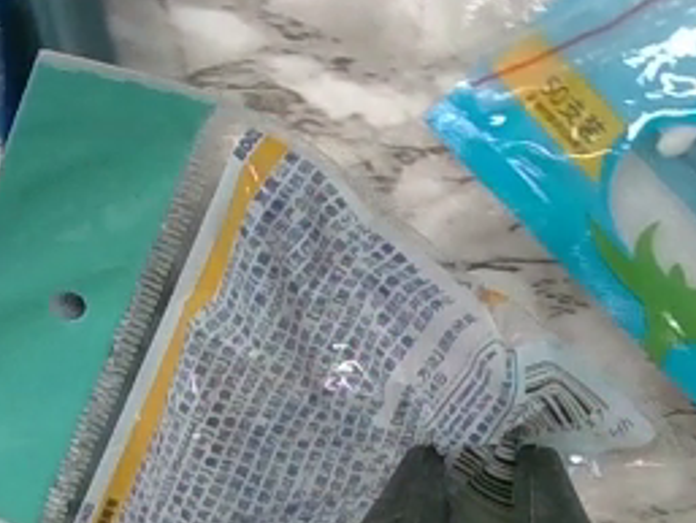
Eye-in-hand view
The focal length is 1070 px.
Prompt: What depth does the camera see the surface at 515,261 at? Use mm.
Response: ~240 mm

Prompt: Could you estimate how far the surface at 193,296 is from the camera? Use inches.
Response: ~5.7 in

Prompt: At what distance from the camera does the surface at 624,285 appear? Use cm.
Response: ~22.0 cm

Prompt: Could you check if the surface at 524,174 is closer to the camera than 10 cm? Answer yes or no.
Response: no

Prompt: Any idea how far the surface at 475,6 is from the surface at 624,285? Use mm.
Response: ~72 mm

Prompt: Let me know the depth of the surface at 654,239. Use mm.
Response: ~218 mm

